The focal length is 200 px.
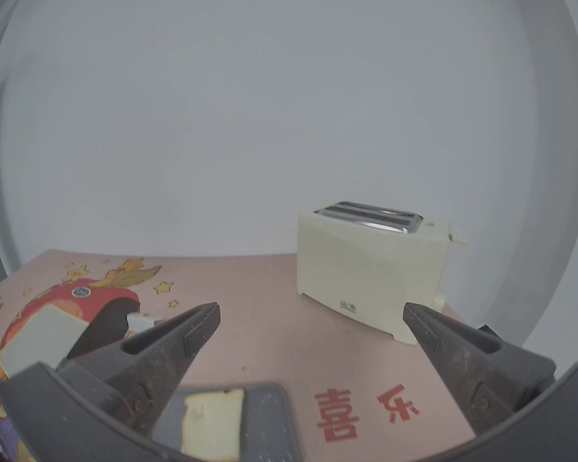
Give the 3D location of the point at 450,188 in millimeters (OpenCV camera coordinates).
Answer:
(475, -118, 456)

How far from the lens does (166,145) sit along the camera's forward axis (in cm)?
39.3

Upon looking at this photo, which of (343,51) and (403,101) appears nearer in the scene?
(343,51)

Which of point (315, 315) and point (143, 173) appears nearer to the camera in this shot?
point (315, 315)

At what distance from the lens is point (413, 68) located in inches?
13.44

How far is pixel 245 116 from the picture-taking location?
0.38 m

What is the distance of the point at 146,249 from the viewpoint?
48.2 cm

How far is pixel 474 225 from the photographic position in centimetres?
51.0

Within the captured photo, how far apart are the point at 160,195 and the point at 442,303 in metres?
0.60

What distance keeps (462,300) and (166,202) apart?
3.698 feet

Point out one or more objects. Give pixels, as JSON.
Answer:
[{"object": "plate", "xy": [275, 422]}]

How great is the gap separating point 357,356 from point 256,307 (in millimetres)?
179

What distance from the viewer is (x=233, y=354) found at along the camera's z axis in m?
0.24

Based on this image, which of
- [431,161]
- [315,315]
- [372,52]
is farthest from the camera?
[431,161]

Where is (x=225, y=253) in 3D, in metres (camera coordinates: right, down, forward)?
(-0.161, 0.059, 0.498)

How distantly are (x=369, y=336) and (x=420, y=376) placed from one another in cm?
9.1

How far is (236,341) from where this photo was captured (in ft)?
0.87

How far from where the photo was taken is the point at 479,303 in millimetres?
671
